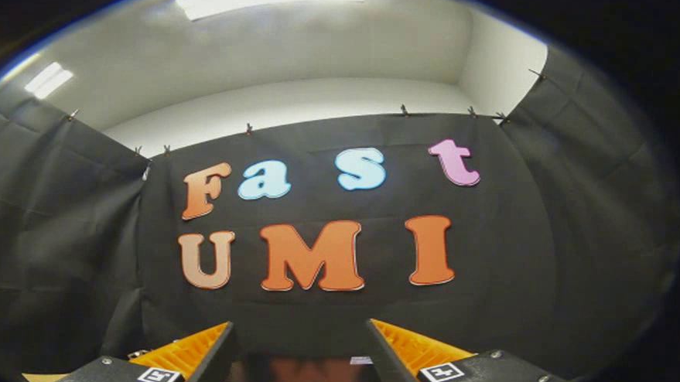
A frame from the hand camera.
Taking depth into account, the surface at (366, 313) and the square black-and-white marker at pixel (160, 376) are eighty centimetres apart.
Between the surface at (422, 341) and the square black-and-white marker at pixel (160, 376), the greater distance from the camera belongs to the surface at (422, 341).
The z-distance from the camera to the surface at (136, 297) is fifty-five centimetres.
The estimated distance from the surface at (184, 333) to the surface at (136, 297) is thirty-two centimetres.
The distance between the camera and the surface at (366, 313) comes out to seventy-one centimetres.
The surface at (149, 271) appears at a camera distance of sixty-five centimetres.
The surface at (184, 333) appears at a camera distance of sixty-four centimetres.
